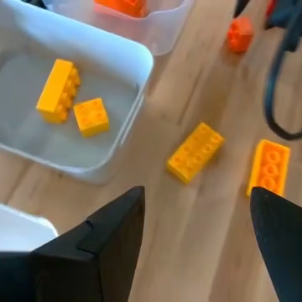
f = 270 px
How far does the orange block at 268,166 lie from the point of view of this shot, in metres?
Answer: About 0.296 m
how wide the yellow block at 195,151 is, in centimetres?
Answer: About 3.5 cm
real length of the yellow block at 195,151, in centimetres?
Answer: About 6.6 cm
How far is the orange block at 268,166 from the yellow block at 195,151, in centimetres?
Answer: About 8.2 cm
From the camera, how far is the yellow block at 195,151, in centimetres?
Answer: About 29.4 cm
